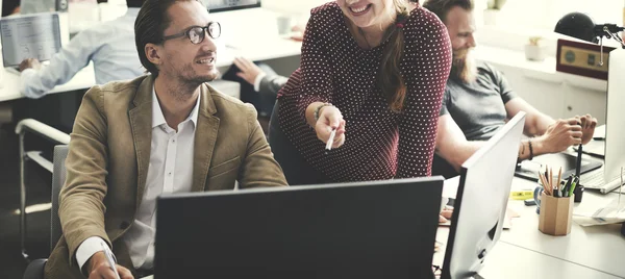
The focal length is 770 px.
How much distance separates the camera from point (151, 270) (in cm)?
188

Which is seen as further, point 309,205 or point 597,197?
point 597,197

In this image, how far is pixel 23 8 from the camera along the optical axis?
13.2ft

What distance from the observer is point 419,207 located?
48.9 inches

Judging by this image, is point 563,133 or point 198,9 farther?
point 563,133

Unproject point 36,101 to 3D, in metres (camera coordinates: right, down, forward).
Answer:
(-1.34, -0.19, 3.75)

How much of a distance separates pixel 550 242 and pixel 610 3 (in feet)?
8.04

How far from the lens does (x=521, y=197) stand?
7.66 feet

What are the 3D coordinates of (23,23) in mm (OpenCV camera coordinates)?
(-1305, -524, 3480)

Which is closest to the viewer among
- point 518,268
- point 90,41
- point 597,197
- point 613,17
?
point 518,268

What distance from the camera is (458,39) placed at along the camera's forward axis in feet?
8.80

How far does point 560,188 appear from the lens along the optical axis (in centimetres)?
209

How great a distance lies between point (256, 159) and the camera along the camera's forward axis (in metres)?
1.94

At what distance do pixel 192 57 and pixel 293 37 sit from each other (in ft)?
8.92

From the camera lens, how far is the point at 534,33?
14.3ft

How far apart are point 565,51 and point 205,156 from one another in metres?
2.50

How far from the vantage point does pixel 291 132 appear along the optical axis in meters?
2.32

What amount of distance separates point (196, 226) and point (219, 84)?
2.94m

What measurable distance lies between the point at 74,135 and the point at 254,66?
6.82 feet

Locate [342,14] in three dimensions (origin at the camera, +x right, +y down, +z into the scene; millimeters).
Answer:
(83, -350, 2148)

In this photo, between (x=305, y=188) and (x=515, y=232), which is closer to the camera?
(x=305, y=188)

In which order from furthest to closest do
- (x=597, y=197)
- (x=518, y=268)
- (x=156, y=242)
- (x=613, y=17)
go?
1. (x=613, y=17)
2. (x=597, y=197)
3. (x=518, y=268)
4. (x=156, y=242)

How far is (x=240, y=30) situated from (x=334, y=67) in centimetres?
271
